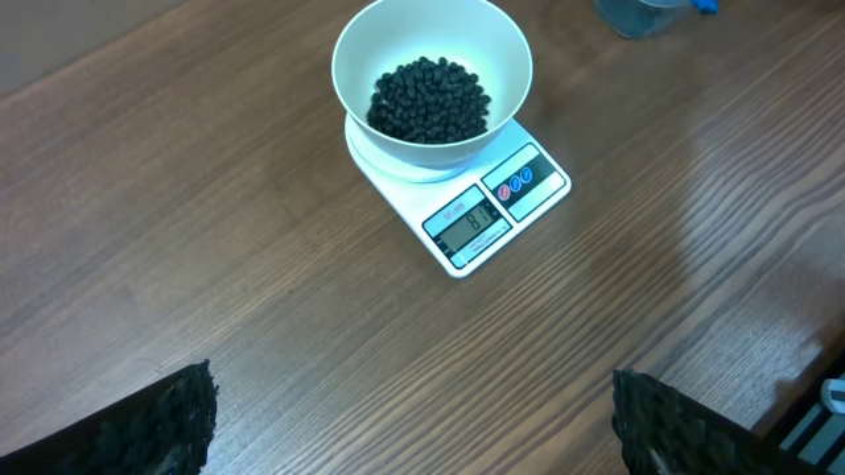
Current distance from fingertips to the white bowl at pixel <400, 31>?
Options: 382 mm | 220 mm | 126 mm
382 mm

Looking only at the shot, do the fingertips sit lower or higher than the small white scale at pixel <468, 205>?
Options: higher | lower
lower

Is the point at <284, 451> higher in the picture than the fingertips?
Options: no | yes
no

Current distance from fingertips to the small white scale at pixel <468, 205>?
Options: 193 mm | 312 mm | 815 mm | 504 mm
312 mm

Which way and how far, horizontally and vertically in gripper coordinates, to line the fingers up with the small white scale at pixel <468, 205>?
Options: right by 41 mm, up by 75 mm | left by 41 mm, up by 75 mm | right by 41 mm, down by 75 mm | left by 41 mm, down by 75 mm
right by 41 mm, down by 75 mm

